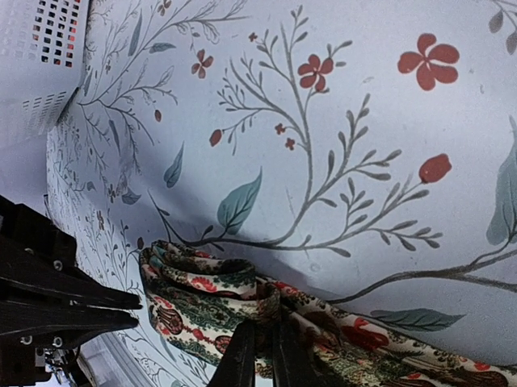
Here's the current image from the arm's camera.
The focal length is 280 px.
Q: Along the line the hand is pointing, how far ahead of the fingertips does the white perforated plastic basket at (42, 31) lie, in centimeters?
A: 16.1
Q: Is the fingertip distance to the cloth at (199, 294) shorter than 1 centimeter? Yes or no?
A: no
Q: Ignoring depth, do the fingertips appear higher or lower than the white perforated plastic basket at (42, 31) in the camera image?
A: lower
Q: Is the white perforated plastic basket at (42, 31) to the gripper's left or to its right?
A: left
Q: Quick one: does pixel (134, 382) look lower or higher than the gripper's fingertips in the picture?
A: lower
